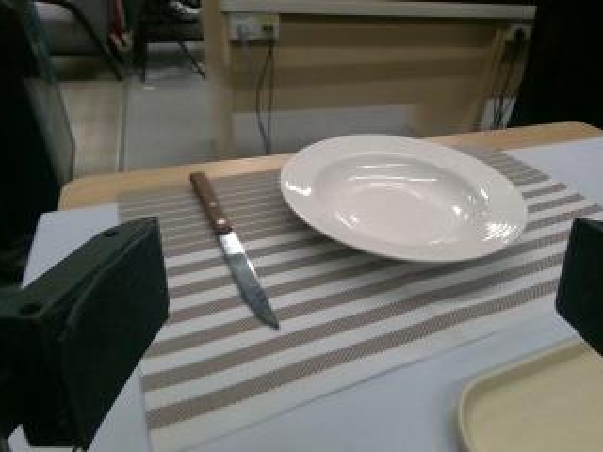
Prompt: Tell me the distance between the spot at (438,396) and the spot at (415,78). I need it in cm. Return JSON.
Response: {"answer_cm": 174.6}

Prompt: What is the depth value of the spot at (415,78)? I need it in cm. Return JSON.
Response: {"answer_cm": 175.5}

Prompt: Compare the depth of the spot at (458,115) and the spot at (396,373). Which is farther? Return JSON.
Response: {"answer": "spot at (458,115)"}

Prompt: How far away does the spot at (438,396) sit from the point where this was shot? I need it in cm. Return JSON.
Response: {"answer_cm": 23.0}

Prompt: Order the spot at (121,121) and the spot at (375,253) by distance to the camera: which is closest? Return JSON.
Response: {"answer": "spot at (375,253)"}

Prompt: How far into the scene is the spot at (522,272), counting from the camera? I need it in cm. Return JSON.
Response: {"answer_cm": 32.1}

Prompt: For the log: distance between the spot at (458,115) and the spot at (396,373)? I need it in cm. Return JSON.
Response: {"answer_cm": 195.4}

